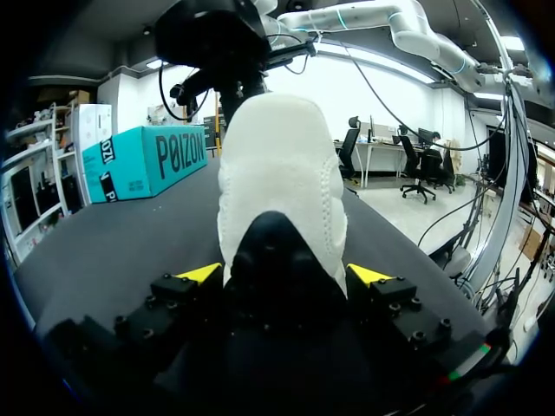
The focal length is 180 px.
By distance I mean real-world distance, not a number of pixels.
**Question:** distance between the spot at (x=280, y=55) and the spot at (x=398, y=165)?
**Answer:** 4.12 m

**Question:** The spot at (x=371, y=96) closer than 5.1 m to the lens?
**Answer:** yes

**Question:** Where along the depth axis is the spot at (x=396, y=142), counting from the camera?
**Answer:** 2.99 m

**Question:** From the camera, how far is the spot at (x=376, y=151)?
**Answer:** 3.14 m

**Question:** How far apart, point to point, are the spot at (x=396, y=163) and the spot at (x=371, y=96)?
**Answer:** 1.50 m

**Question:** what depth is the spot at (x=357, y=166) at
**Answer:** 3.08 m

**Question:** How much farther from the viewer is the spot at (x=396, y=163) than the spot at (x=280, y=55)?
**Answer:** 3.16 m

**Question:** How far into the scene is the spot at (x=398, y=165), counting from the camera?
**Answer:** 3.31 m

